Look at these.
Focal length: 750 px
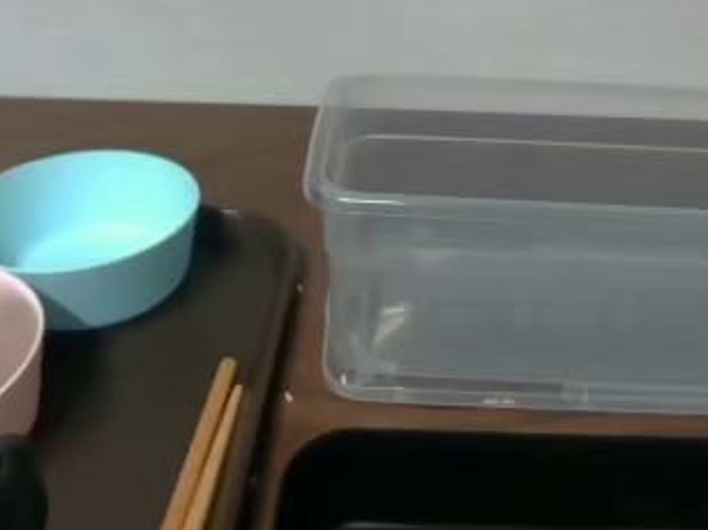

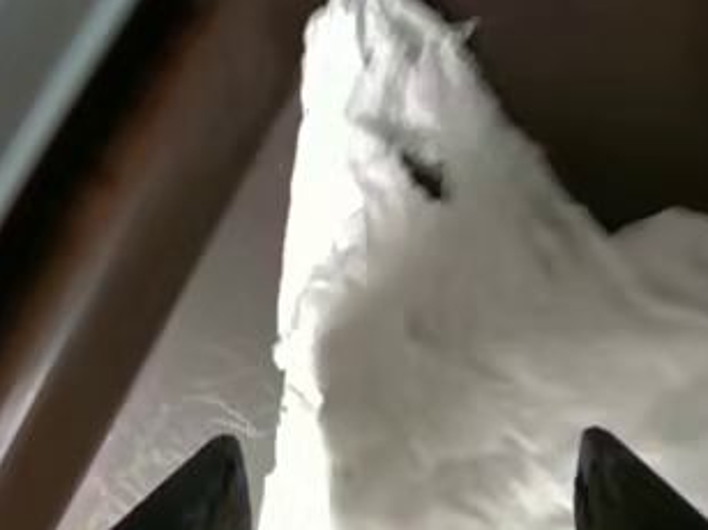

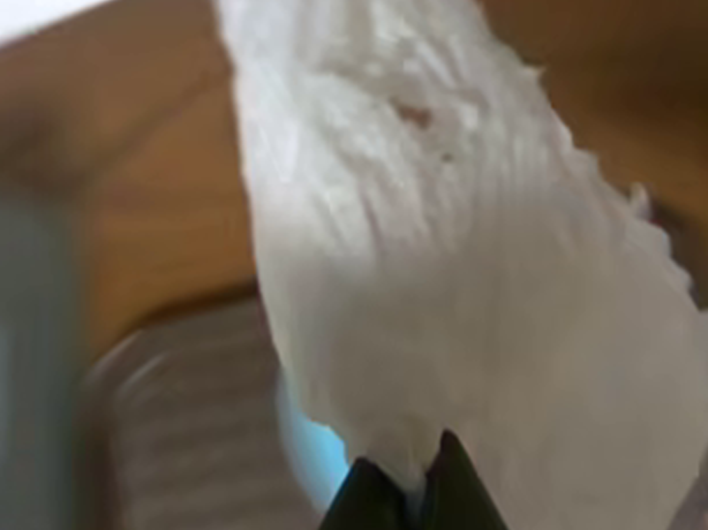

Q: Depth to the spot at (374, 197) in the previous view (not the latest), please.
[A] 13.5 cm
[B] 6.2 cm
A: A
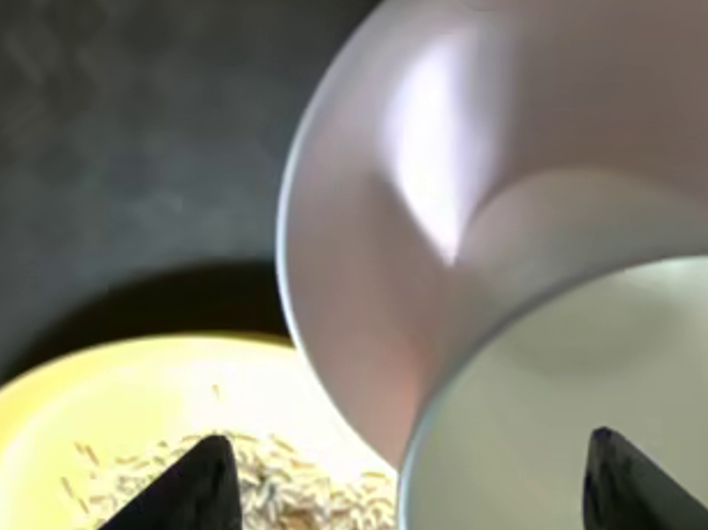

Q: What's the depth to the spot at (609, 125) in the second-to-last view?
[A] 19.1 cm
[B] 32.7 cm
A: B
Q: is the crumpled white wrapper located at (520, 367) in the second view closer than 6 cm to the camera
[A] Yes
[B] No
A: B
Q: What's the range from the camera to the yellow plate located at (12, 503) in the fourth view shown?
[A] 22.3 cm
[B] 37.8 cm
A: A
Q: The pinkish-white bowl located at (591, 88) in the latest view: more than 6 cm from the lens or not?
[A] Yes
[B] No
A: A
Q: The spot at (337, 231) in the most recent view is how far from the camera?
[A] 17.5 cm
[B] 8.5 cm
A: A
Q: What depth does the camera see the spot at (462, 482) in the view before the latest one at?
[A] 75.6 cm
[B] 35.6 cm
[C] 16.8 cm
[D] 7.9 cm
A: D
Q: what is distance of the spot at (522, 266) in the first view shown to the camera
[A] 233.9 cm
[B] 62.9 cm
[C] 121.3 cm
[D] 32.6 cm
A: D
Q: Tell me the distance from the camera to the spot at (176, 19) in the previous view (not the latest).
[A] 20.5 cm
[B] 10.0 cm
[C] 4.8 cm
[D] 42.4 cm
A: D
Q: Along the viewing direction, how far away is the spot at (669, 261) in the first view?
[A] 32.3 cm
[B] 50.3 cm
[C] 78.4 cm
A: A
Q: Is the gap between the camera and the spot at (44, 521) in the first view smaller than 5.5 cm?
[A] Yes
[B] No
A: B
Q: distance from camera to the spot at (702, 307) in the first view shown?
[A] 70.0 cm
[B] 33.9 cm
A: B
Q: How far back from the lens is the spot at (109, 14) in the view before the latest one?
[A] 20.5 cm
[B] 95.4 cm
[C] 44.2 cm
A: C
